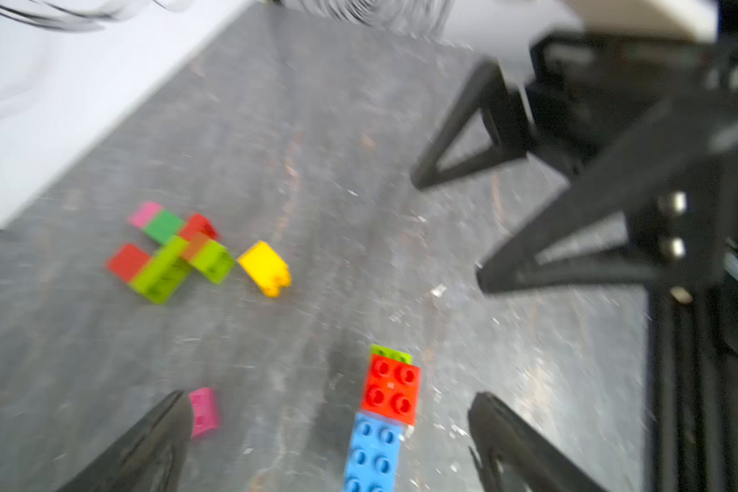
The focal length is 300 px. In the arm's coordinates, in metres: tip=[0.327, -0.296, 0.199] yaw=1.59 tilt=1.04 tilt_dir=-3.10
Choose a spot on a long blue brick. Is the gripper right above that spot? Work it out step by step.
Long blue brick: pixel (371, 462)
Spot straight below the gripper: (342, 437)
Gap right in the picture: about 0.020 m
Gap up in the picture: about -0.015 m
Picture right, in the arm's axes = (cos(yaw), sin(yaw)) = (cos(1.59), sin(1.59)) = (-0.019, 1.000)
Picture up, in the arm's axes = (-sin(yaw), cos(yaw)) = (-1.000, -0.019)
Move = gap right * picture right + gap up * picture up = 0.020 * (-0.019, 1.000) + (-0.015) * (-1.000, -0.019) = (0.015, 0.020) m
New position = tip + move = (0.327, -0.296) + (0.015, 0.020) = (0.342, -0.276) m
Distance to move = sqrt(0.015^2 + 0.020^2) = 0.025 m
Lined up (within 0.02 m)? 0.025 >= 0.02, so no
